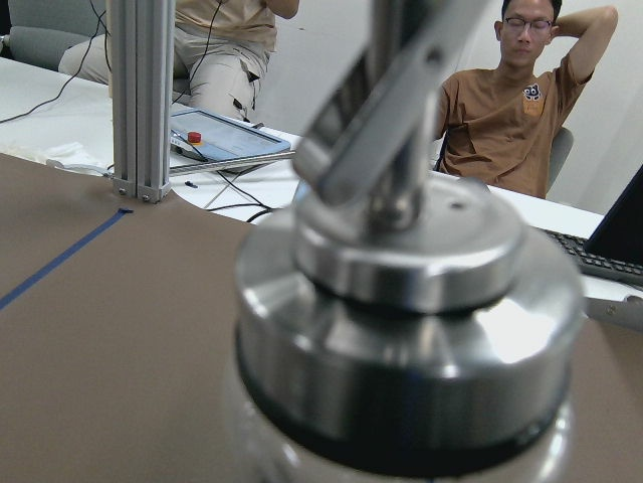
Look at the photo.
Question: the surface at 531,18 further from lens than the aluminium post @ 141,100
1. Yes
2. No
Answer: 1. Yes

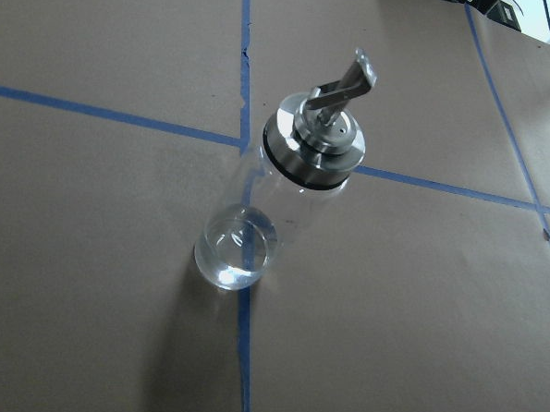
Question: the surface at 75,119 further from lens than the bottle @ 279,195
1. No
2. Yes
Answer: 2. Yes

